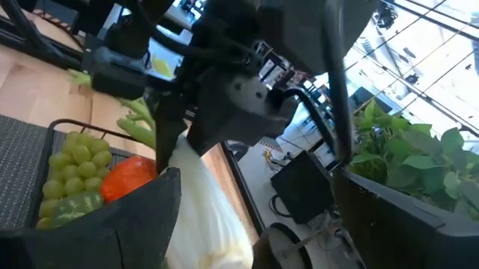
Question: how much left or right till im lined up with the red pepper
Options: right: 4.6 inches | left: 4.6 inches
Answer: left: 4.6 inches

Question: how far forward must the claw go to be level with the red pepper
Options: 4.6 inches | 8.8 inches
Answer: 4.6 inches

